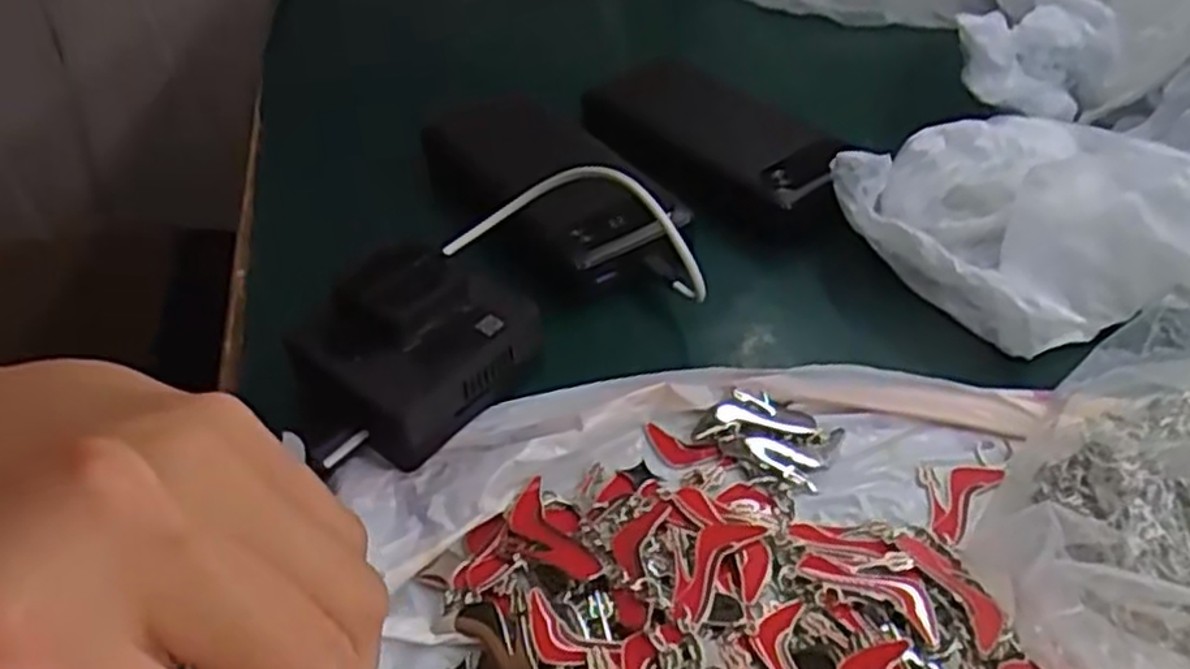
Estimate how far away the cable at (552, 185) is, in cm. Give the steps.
Edges: (442, 247), (706, 295)
Real size ~ 11.2 cm
Size in pixels = sqrt((706 - 442)**2 + (295 - 247)**2) = 268 px
Focal length ~ 890 px
Depth = focal length * real size / size in pixels = 890 * 11.2 / 268 = 37.2 cm
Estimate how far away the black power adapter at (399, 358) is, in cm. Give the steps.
Edges: (456, 259), (313, 419)
Real size ~ 8.4 cm
Size in pixels = sqrt((456 - 313)**2 + (419 - 259)**2) = 215 px
Depth = focal length * real size / size in pixels = 890 * 8.4 / 215 = 34.8 cm
